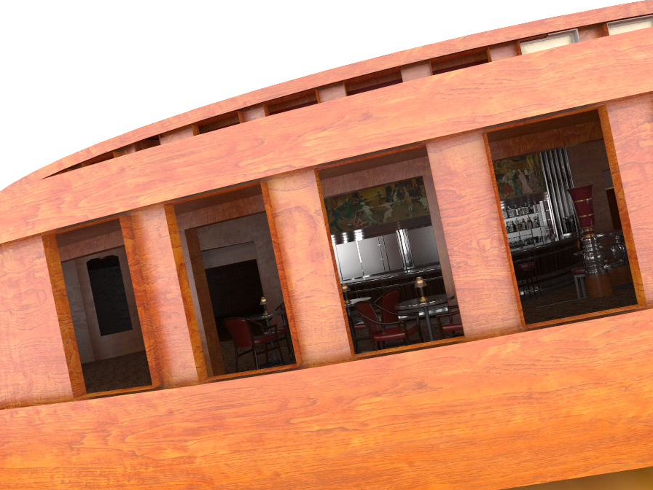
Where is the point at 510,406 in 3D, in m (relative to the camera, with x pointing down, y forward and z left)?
(1.14, 4.57, -1.29)

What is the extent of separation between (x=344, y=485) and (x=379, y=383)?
0.81m

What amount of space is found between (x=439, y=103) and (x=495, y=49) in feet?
10.9

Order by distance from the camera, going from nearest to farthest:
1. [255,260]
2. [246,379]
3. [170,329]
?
[246,379] < [170,329] < [255,260]

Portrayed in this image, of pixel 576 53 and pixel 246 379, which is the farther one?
pixel 246 379

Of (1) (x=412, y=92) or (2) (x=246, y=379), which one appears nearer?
(1) (x=412, y=92)

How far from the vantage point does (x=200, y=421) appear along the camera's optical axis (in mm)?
5045

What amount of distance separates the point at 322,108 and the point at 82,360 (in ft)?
39.6

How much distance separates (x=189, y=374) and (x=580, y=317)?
3058mm

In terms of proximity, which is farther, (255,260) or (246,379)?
(255,260)

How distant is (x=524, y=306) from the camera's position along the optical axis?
12.7 meters

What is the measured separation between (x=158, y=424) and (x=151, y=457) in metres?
0.29

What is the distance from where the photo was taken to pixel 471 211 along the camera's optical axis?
15.7ft

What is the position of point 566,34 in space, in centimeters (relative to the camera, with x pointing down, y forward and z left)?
(-238, 740, -272)

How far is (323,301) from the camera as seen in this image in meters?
4.99

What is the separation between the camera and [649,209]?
4696mm

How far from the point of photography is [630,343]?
448 cm

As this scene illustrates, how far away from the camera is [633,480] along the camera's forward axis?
210 inches

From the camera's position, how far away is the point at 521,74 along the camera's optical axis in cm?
453

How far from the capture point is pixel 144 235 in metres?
5.37

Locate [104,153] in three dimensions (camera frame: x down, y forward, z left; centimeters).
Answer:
(-129, 905, 312)

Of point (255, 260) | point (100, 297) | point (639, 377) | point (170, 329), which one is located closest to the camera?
point (639, 377)

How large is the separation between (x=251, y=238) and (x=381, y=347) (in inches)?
321
